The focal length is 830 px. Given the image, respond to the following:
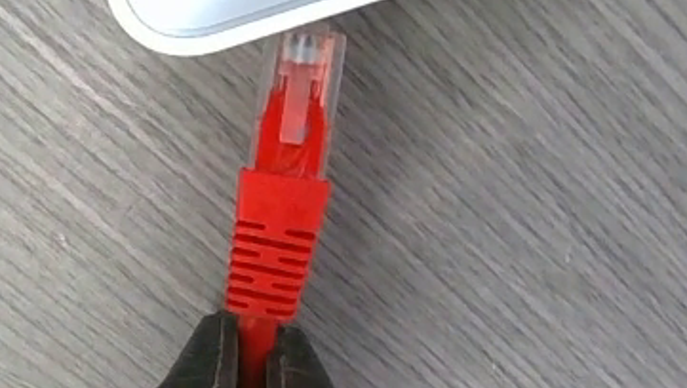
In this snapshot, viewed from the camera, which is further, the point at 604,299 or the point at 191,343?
the point at 604,299

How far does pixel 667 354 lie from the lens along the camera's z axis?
0.516 feet

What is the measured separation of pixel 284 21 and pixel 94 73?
1.66 inches

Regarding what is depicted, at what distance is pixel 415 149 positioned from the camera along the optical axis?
5.61 inches

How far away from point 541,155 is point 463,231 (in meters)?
0.02

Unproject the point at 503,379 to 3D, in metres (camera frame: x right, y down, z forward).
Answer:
(0.030, 0.035, 0.156)

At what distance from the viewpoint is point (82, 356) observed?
0.15 meters

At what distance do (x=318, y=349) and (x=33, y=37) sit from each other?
7.4 cm

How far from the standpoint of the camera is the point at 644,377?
0.16 meters

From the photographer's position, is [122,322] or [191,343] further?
[122,322]

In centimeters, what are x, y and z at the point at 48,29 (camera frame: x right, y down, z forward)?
(-4.8, -2.7, 13.2)

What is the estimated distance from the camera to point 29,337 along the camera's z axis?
0.481 ft

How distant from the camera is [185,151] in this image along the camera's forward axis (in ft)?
0.46

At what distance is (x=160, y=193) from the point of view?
0.14 meters

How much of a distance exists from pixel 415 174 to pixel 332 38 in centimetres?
3.6

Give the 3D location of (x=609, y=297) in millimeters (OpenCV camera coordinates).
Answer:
(48, 19, 153)

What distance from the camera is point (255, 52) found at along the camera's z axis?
136 mm

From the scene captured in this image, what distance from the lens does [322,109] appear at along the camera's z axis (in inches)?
4.65

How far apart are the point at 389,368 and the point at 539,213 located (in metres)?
0.04

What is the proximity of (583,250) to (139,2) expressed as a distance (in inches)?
3.48
